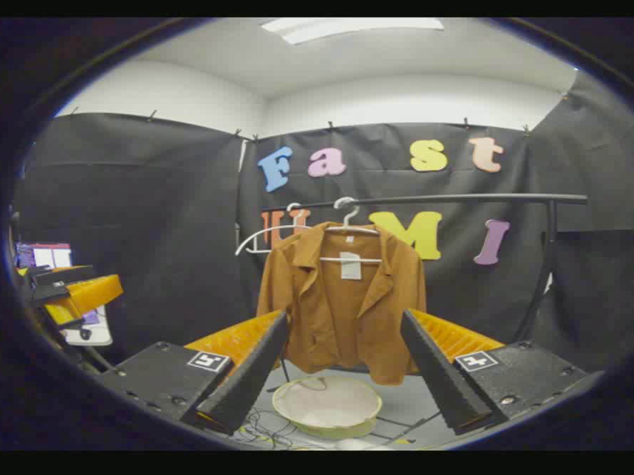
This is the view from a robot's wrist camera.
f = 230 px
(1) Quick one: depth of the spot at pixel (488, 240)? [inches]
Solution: Estimated at 33.6 in.
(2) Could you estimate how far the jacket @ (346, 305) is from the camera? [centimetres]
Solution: About 58.5 cm.
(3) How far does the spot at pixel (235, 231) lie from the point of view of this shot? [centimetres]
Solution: Roughly 129.4 cm from the viewpoint.
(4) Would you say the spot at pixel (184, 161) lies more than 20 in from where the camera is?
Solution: Yes.
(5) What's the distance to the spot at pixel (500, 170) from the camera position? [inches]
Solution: It's 30.8 in away.
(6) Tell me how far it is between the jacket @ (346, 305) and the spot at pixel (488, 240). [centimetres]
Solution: Just about 81.0 cm.
